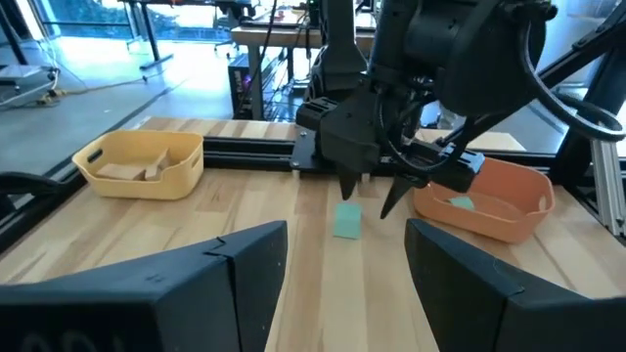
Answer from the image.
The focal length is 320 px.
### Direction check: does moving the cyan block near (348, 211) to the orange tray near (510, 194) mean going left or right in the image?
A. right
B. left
A

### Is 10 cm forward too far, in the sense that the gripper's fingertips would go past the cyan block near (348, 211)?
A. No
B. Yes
A

